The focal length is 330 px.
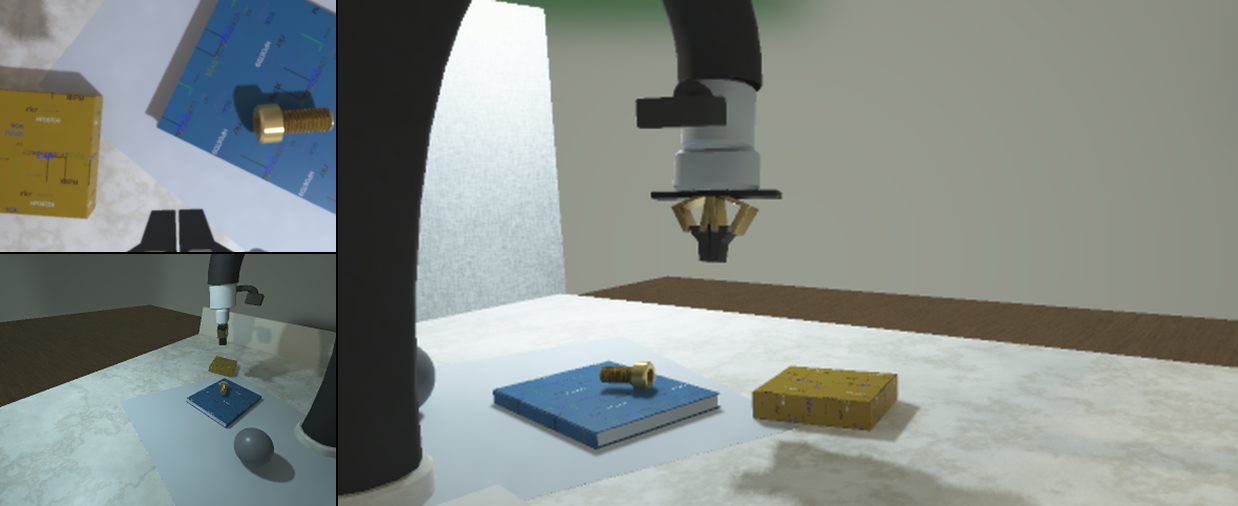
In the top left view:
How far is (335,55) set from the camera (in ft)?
0.71

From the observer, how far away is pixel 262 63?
0.22 metres

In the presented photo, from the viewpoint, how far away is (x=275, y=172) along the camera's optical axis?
0.23 meters

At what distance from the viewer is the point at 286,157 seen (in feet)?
0.73

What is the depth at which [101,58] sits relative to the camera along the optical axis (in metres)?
0.23

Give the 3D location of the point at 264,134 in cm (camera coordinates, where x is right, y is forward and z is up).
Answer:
(5.9, 20.0, -0.5)

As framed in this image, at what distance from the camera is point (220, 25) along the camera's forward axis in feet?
0.71

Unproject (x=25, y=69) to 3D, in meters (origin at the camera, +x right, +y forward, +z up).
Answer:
(-0.100, 0.235, 0.041)

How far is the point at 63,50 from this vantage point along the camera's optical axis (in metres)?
0.23

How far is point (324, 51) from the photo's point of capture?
0.713 feet

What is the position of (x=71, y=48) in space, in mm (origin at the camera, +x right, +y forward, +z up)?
(-67, 233, 55)

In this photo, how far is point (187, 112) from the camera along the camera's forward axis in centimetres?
22.2
